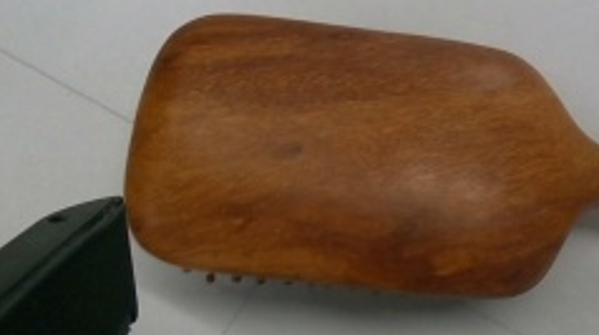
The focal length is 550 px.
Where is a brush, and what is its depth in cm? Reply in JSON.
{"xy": [358, 157], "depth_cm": 15.4}
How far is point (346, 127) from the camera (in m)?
0.156
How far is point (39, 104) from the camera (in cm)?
22.5
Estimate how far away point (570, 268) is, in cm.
18.6
